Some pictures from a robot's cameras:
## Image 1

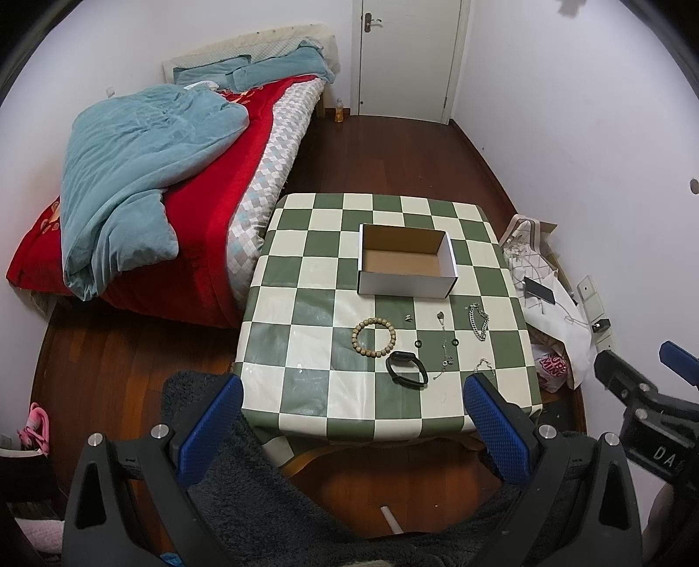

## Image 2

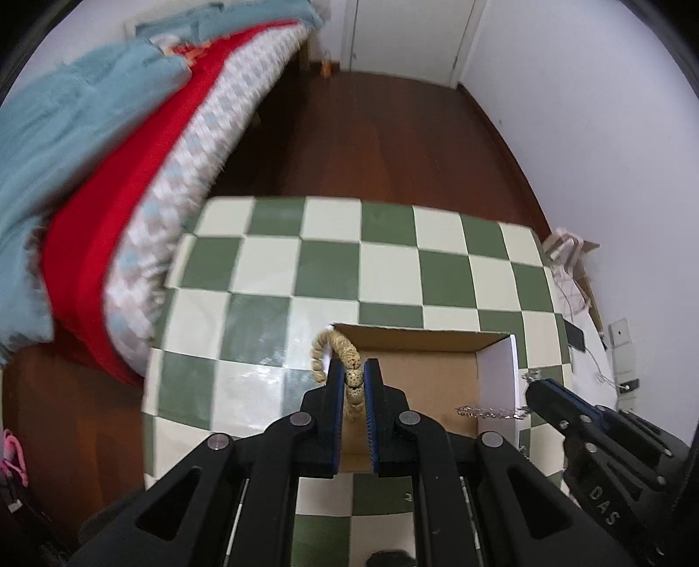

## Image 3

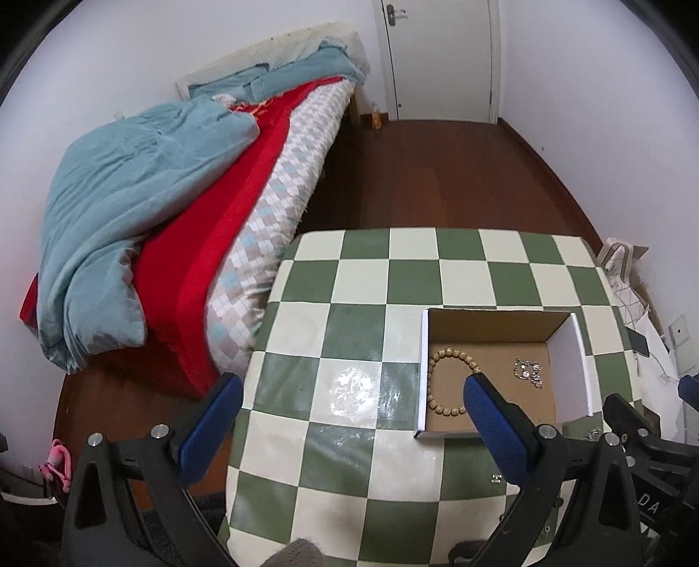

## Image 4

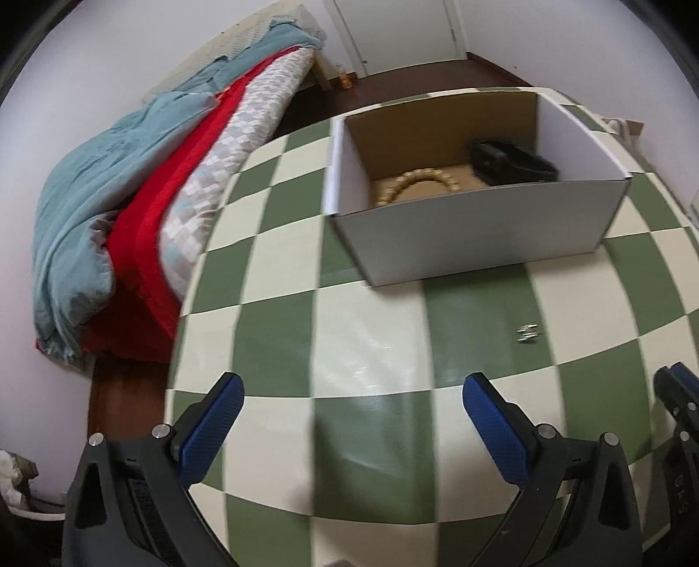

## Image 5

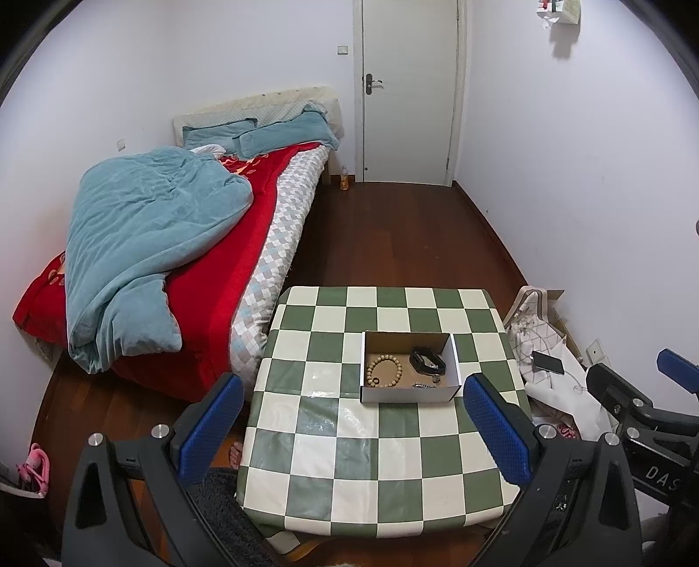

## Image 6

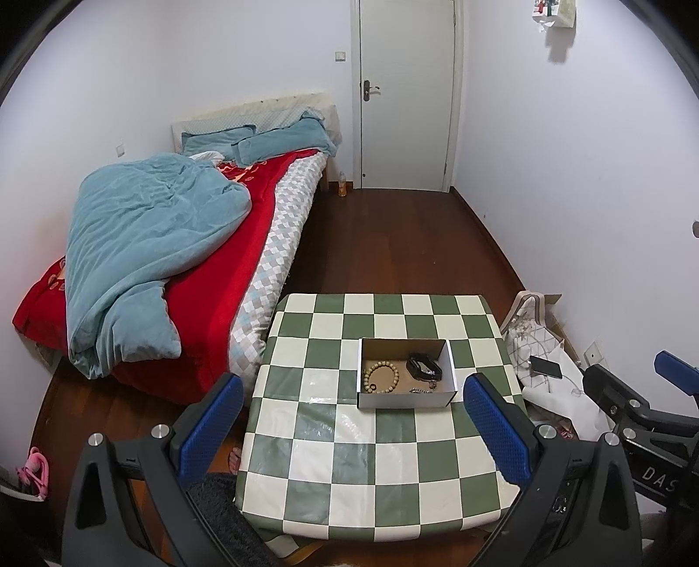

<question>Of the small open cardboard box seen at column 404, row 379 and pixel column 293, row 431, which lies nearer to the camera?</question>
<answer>pixel column 293, row 431</answer>
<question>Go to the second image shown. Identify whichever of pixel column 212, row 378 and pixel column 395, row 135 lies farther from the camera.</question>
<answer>pixel column 395, row 135</answer>
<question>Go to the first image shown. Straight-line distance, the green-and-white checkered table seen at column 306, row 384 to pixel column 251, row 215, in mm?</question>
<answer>about 449 millimeters</answer>
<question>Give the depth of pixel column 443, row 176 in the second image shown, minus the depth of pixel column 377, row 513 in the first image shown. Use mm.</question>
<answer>459 millimeters</answer>
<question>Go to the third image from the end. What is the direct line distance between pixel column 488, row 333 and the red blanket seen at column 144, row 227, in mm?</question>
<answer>about 452 millimeters</answer>
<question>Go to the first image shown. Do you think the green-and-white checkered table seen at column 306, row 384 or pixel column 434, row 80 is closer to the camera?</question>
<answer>the green-and-white checkered table seen at column 306, row 384</answer>
